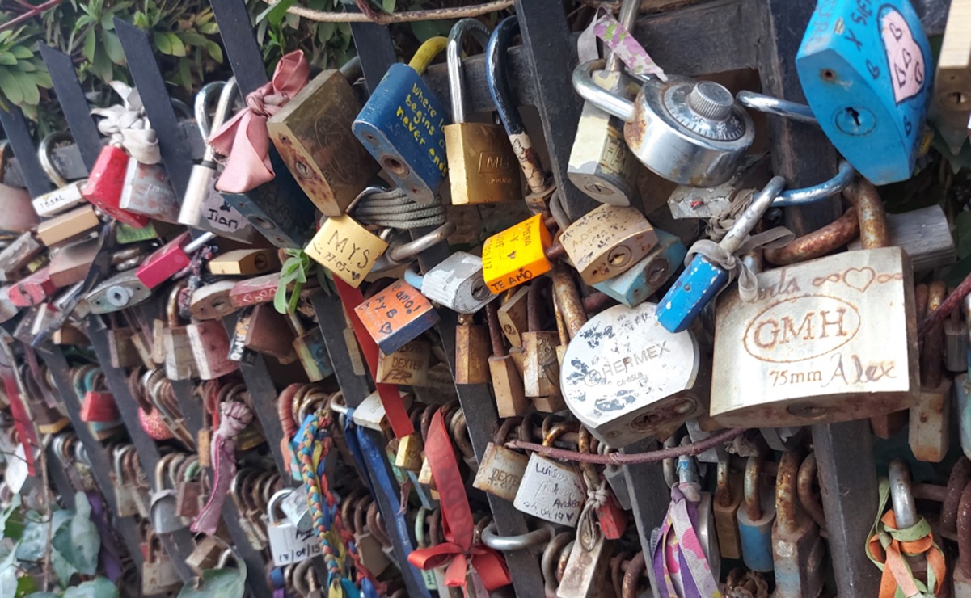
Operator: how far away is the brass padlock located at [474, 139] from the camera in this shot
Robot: 466mm.
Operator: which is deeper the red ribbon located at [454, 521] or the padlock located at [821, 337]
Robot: The red ribbon.
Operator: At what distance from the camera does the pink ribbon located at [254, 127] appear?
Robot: 506mm.
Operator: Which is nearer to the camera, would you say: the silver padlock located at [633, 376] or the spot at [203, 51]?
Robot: The silver padlock located at [633, 376].
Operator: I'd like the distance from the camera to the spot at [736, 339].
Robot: 399mm.
